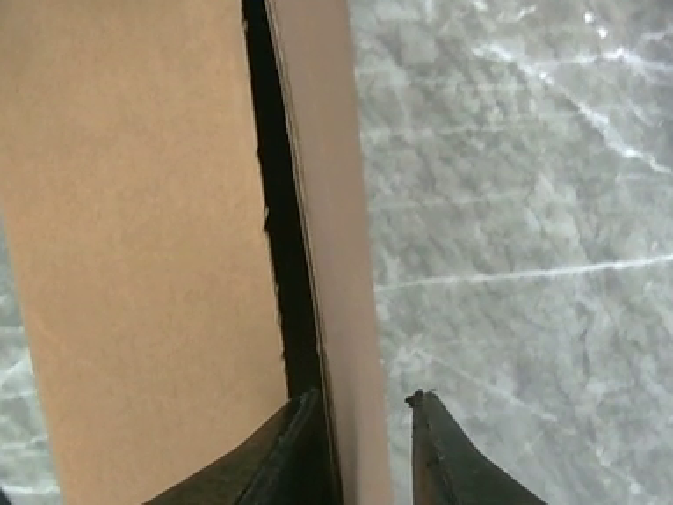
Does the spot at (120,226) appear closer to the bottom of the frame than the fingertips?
no
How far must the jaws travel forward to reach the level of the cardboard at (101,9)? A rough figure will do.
2in
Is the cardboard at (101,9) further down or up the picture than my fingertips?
up
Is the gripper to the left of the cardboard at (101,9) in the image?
no
